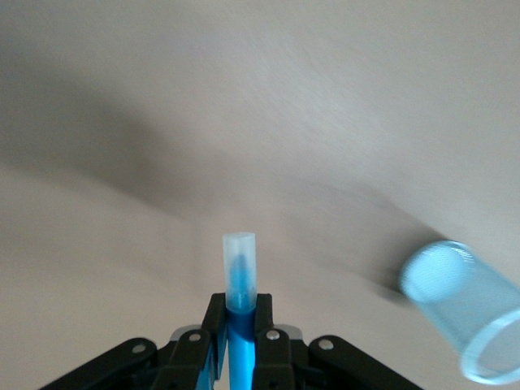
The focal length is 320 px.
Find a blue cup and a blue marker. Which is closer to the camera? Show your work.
Blue cup: at (468, 301), depth ≈ 27.2 cm
Blue marker: at (239, 244), depth ≈ 14.0 cm
Compare the depths: 14.0 < 27.2
Answer: blue marker
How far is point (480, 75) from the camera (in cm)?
25.5
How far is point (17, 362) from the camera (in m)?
0.295
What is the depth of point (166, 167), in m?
0.243
